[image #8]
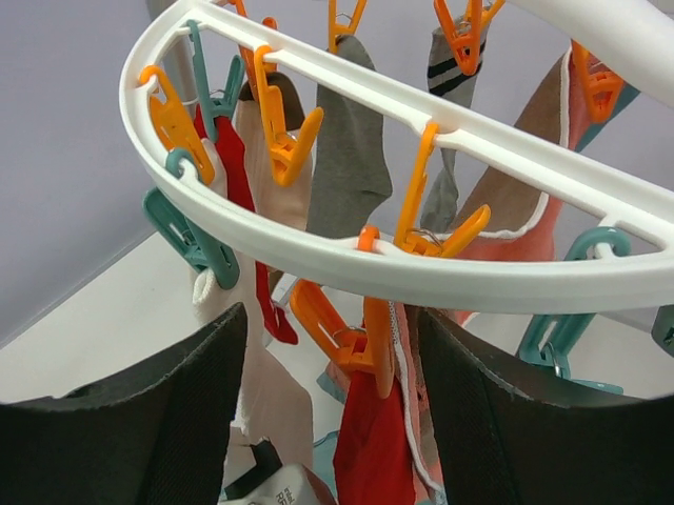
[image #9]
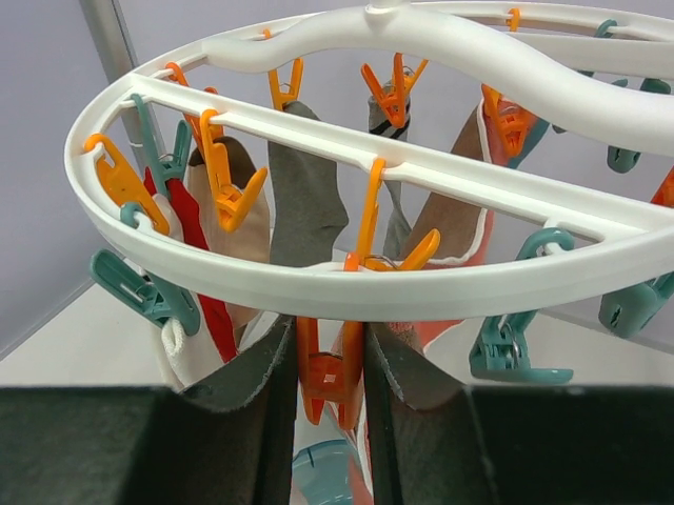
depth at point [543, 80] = 17 cm.
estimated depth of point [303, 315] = 11 cm.
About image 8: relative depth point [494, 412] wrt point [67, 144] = -57 cm.
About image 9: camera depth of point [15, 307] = 69 cm.
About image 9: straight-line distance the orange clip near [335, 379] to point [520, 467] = 11 cm.
